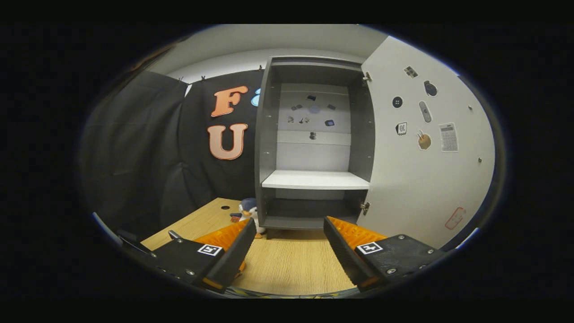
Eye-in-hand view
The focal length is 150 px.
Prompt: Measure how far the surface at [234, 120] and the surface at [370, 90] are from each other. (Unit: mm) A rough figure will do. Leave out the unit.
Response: 928

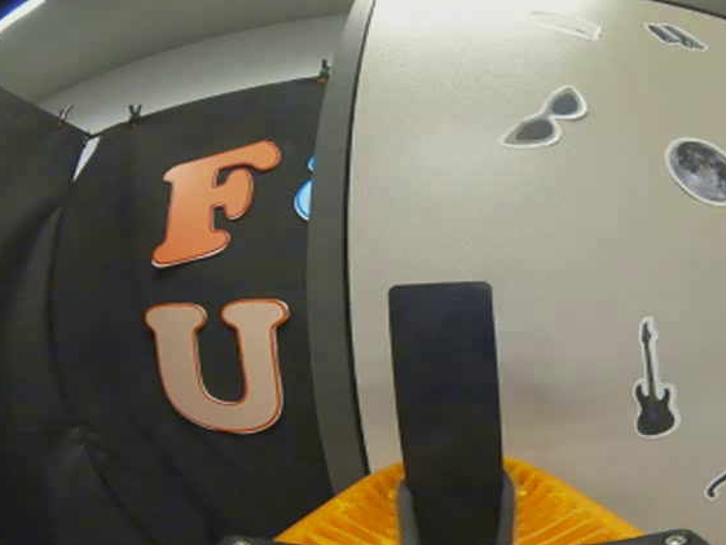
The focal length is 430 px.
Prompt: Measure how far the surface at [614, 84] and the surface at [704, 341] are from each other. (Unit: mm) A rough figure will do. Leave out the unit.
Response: 165

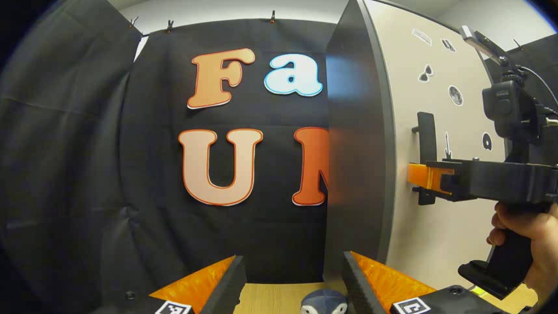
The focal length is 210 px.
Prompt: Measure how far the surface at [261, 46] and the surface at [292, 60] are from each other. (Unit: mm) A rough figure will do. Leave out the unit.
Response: 166

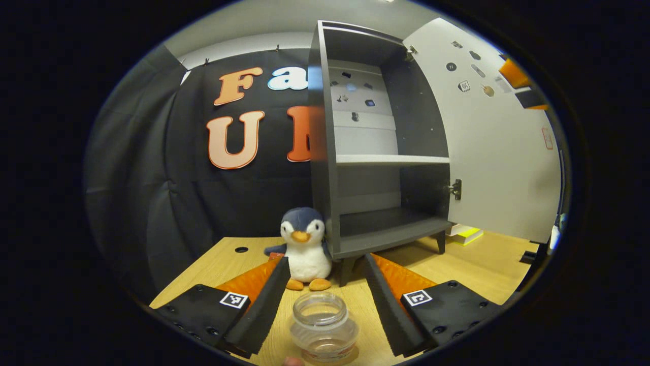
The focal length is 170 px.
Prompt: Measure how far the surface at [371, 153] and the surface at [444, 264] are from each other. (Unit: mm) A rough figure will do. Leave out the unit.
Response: 522

